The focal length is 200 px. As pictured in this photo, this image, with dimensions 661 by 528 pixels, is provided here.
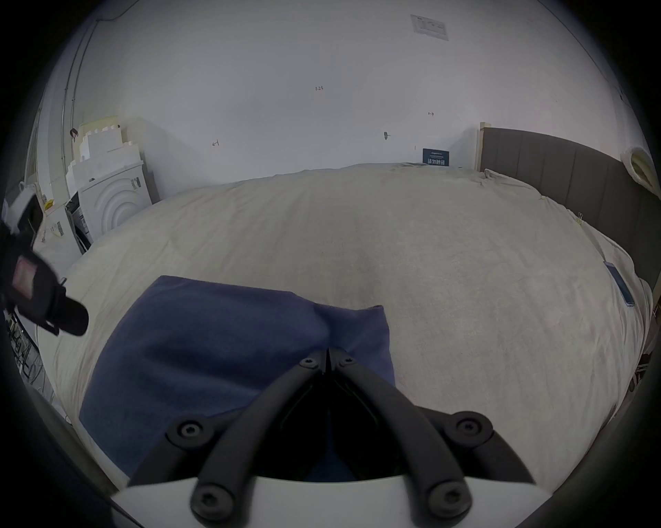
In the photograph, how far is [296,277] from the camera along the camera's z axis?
215mm

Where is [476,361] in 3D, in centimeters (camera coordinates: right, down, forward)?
(11.7, 7.8, 11.6)

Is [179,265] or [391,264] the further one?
[179,265]

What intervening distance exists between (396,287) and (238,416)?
6.95 inches

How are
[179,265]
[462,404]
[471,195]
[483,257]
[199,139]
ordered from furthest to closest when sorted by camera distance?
[199,139], [471,195], [179,265], [483,257], [462,404]

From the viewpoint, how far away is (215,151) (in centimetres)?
91.7

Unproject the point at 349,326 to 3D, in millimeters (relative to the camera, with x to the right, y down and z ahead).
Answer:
(13, 44, 134)

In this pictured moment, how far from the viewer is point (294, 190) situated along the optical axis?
0.529 m

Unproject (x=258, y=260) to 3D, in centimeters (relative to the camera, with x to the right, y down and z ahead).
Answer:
(-9.6, -0.6, 24.6)

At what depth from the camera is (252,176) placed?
1.017 metres

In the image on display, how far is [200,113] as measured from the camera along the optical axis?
766 mm

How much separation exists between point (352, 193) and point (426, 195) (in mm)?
185

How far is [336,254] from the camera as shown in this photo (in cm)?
24.4

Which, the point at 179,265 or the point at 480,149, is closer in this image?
the point at 179,265

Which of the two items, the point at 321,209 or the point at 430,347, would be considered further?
the point at 321,209

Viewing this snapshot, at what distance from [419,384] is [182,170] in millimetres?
1529

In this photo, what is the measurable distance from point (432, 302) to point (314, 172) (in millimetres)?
835

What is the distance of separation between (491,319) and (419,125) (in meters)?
1.124

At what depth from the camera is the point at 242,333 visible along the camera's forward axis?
0.395 ft

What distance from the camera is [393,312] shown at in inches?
6.59

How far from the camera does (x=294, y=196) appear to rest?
472mm

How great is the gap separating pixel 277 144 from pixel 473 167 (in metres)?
1.192

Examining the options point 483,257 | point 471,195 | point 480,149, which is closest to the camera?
point 483,257
